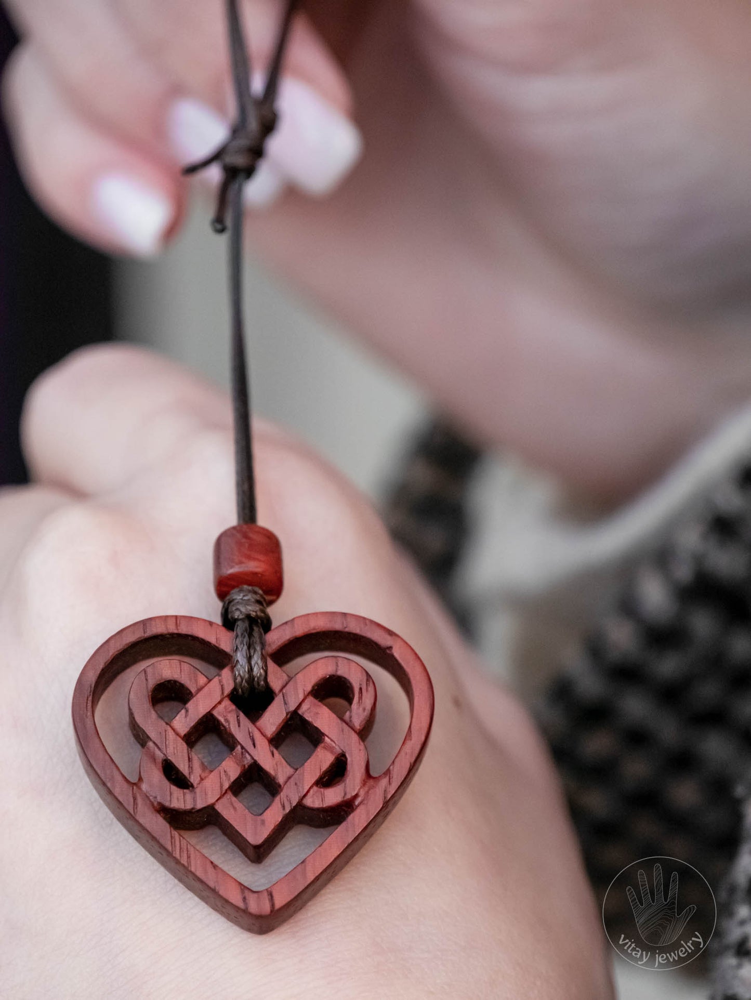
width of the wooden heart pendant in scene: 1.5 inches
length of the cord knot loop: 0.5 inches
the cord knot loop range from camera: 6.5 inches
